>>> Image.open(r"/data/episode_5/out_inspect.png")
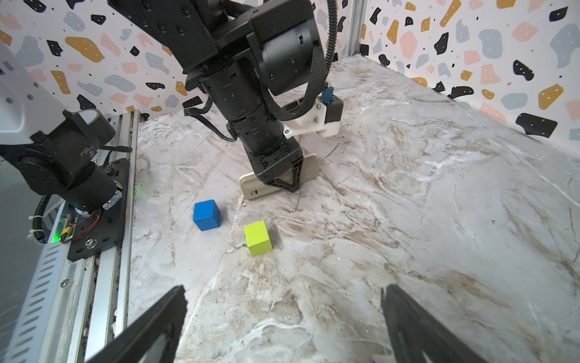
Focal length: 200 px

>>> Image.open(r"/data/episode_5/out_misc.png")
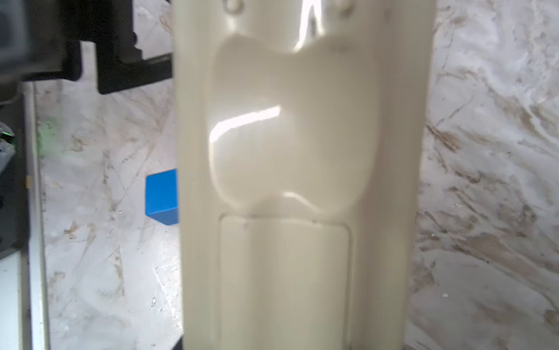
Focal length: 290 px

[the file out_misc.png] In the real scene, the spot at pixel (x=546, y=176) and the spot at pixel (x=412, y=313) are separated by 14 cm, point to point.
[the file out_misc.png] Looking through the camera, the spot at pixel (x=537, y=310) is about 18 cm away.
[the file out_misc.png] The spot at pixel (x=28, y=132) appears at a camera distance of 30 cm.
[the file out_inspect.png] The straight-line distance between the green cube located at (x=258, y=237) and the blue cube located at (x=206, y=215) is 9 cm.
